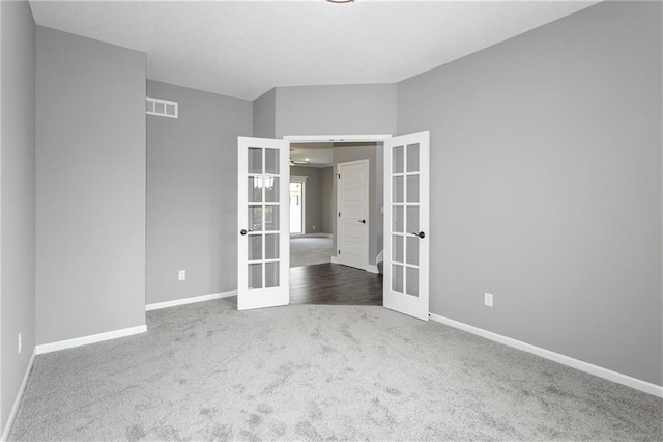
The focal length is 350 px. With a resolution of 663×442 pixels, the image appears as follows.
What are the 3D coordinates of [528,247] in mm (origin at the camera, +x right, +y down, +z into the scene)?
(1734, 232, 3061)

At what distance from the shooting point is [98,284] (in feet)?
10.6

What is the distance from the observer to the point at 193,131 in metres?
4.48

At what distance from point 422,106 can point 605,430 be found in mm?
3240

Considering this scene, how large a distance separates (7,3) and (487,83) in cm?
362

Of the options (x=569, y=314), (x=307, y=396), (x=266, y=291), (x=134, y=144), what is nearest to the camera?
(x=307, y=396)

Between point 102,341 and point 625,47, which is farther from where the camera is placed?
point 102,341

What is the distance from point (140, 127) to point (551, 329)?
4159 millimetres

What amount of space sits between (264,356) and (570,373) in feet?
7.86

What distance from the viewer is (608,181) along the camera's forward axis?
256 cm

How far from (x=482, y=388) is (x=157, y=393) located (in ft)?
7.19

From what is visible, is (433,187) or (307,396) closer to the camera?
(307,396)

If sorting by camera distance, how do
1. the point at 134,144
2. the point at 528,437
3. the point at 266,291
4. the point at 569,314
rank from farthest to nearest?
the point at 266,291
the point at 134,144
the point at 569,314
the point at 528,437

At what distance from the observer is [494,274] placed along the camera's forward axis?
333 cm

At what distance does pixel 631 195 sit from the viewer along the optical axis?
8.04 ft

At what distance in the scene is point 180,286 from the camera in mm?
4441

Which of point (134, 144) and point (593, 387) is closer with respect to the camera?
point (593, 387)

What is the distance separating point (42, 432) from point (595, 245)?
3801 millimetres

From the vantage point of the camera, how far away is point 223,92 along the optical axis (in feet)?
15.4

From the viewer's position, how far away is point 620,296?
2529mm

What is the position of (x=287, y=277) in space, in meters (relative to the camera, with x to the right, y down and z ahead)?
(-0.56, 0.72, 4.42)

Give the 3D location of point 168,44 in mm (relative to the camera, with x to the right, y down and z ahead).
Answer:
(-1544, -1671, 3295)

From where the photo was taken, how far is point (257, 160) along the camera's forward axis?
13.9 feet
